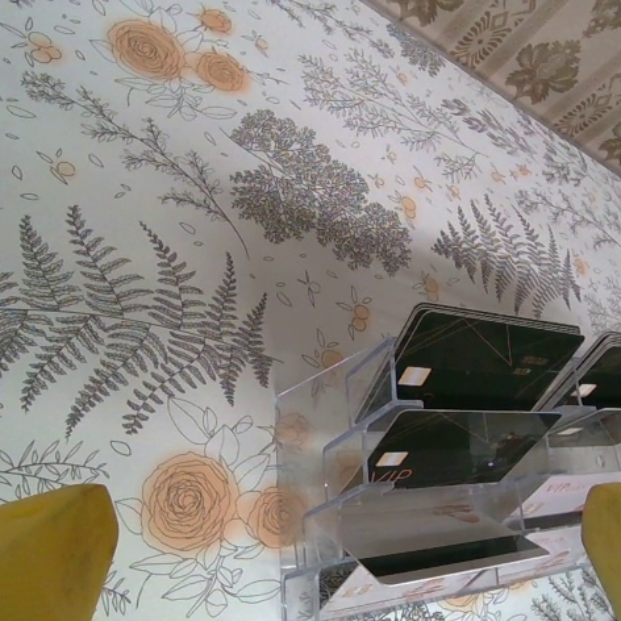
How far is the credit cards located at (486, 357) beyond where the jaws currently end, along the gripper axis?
Approximately 0.096 metres.
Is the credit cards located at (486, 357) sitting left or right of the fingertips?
Right.
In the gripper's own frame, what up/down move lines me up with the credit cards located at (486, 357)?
0.025 metres down.
